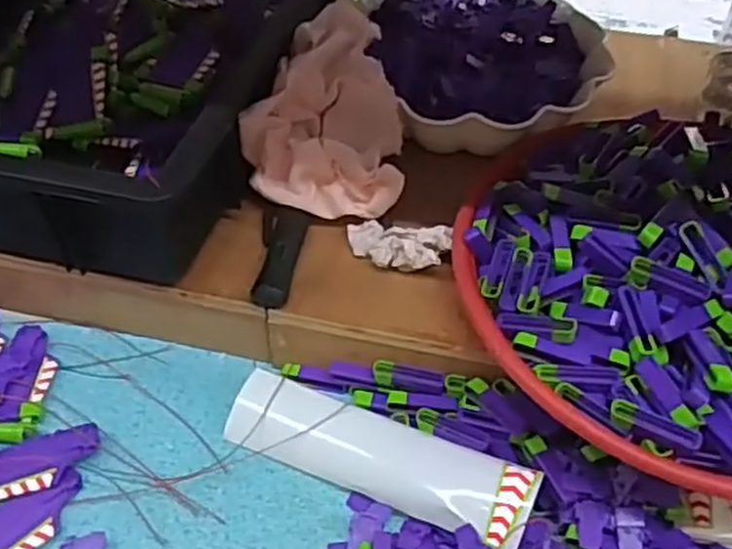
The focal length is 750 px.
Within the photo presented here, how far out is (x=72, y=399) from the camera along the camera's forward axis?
49.2 cm

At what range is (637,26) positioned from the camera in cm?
87.6

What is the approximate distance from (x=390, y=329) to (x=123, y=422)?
0.183m

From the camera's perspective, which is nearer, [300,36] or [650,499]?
[650,499]

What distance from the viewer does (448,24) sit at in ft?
1.955

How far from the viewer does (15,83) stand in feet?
1.935

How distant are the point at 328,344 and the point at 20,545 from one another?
8.42 inches

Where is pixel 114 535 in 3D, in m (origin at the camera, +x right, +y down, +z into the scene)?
(-0.146, 0.152, 0.432)

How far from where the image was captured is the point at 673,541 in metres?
0.411

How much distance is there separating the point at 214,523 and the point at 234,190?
220 millimetres

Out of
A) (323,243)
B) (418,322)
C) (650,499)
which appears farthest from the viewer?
(323,243)

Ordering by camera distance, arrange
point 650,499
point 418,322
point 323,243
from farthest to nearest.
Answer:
point 323,243 → point 418,322 → point 650,499

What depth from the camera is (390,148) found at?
53.3 centimetres

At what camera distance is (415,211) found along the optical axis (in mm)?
616

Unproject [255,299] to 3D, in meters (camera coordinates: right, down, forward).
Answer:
(-0.070, 0.016, 0.473)

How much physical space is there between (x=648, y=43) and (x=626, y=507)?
0.493 meters

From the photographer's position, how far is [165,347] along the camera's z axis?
0.533 metres

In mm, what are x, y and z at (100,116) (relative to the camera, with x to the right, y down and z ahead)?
(-197, -117, 563)

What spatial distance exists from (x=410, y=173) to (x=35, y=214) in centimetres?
29.1

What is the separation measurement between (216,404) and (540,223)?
9.65 inches

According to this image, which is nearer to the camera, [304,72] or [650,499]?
[650,499]

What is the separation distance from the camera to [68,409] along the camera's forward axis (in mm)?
485

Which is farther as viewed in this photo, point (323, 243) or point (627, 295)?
point (323, 243)
